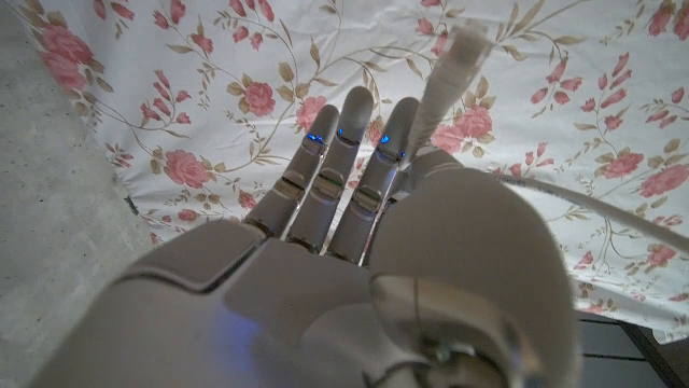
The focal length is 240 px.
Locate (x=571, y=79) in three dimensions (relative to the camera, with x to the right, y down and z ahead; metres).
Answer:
(0.303, -0.155, 0.327)

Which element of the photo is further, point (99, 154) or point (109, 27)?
point (99, 154)

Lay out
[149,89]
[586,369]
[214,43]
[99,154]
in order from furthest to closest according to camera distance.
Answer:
[586,369] → [99,154] → [149,89] → [214,43]

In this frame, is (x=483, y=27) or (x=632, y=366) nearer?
(x=483, y=27)

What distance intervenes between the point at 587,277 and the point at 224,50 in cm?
87.6

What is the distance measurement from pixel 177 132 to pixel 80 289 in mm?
504

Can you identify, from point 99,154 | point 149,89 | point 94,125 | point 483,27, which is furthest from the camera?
point 99,154

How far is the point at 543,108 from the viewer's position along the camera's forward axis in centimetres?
35.1

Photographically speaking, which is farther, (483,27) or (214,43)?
(214,43)

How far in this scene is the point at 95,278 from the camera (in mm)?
622

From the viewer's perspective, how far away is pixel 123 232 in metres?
0.693

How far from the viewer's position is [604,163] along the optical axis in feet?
1.309

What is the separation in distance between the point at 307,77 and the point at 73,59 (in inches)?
13.48

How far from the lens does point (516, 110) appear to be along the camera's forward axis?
1.166 feet

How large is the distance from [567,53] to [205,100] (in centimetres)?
51.4

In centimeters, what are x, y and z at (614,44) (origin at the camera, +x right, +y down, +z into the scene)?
(33.3, -18.3, 30.1)

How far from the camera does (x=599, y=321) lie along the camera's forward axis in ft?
5.246

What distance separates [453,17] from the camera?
293 mm

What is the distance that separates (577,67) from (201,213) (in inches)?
26.89

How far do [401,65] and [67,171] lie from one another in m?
0.722

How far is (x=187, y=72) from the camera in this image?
0.351 m

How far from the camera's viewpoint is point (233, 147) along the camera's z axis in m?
0.422

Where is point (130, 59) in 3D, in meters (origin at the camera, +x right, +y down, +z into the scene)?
(-0.314, -0.189, 0.344)
